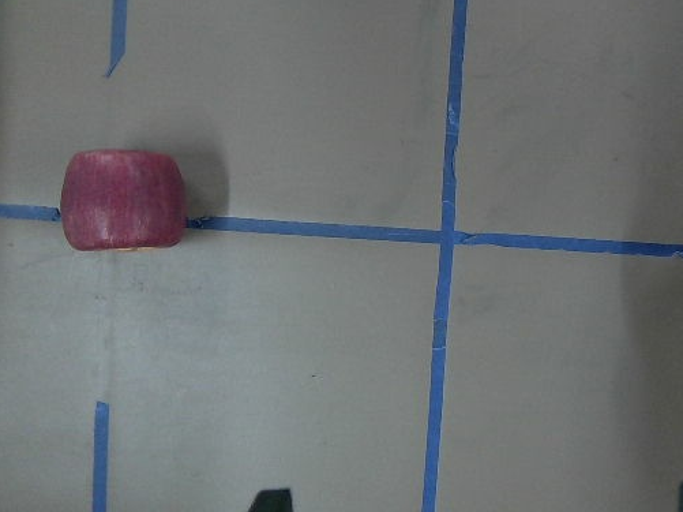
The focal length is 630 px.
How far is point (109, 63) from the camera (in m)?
0.453
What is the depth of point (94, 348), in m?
0.465
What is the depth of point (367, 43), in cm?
46.2
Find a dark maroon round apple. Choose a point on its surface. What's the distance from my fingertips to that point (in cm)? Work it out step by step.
Where the fingertips would meet: pixel (481, 500), depth ~ 16.0 cm
Dark maroon round apple: pixel (124, 202), depth ~ 40.0 cm
Ahead = object depth - fingertip depth = 40.0 - 16.0 = 24.0 cm
Right of the fingertips ~ -20.8 cm
Down from the fingertips ~ -10.1 cm
Distance = sqrt(ahead**2 + right**2 + down**2) = sqrt(24.0**2 + (-20.8)**2 + (-10.1)**2) = 33.3 cm
